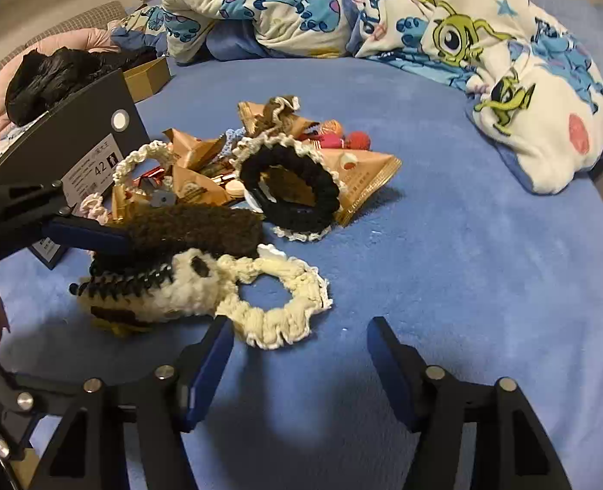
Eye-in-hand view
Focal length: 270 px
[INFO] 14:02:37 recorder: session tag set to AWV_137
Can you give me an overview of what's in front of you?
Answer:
A pile of small items, including ruffled hair ties and shiny orange-gold packets, sits on a blue sheet. A dark box with a white label is on the left, and cartoon-print bedding is bunched up at the back. My dark gripper jaws are visible in the foreground, with nothing held between the two nearest tips.
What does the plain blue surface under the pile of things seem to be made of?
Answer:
Fabric, like a bed sheet
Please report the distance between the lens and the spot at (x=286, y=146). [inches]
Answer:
5.6
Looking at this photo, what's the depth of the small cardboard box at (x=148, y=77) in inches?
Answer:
19.1
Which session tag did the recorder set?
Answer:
AWV_137
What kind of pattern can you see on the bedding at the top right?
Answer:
It has colourful cartoon characters, including a green one-eyed figure, on a pale background.
